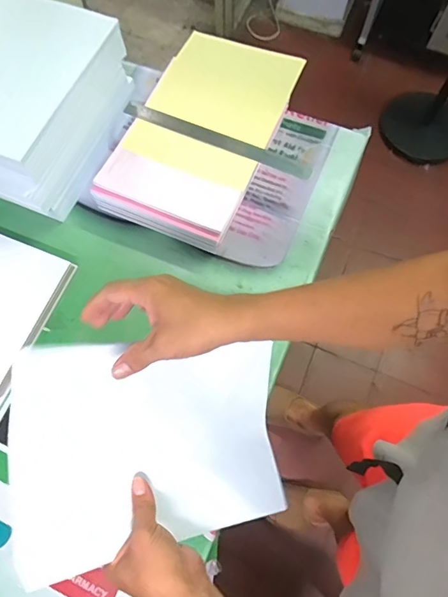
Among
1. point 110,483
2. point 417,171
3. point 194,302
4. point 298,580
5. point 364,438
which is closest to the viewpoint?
point 194,302

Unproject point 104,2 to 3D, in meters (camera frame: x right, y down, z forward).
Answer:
(-0.518, -1.290, 1.814)

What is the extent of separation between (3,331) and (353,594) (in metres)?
0.564

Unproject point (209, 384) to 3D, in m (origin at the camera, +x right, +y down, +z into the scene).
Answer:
(-0.019, 0.108, 0.523)

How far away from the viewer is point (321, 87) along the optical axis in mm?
1846

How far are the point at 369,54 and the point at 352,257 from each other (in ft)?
3.024

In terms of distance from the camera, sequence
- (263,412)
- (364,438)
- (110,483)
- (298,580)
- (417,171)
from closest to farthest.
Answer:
1. (110,483)
2. (263,412)
3. (364,438)
4. (298,580)
5. (417,171)

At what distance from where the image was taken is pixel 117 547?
1.332 ft

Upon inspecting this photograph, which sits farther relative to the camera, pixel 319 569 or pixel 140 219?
pixel 319 569

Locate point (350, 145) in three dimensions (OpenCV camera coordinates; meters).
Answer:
(0.219, -0.265, 0.721)

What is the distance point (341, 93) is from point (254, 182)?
142.2 centimetres

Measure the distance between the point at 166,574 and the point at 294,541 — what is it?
970mm

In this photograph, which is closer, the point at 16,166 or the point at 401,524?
the point at 401,524

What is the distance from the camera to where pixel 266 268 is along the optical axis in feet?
2.140

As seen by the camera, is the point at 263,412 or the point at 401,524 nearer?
the point at 401,524

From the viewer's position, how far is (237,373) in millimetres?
527

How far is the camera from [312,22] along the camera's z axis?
1777mm

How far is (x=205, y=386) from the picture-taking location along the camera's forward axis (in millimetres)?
521

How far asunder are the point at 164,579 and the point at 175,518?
7.8 cm

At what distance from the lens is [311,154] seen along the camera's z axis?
0.719 meters

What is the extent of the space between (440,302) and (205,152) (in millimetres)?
462

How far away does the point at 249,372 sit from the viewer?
52.7cm

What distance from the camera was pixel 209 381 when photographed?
52.3 cm
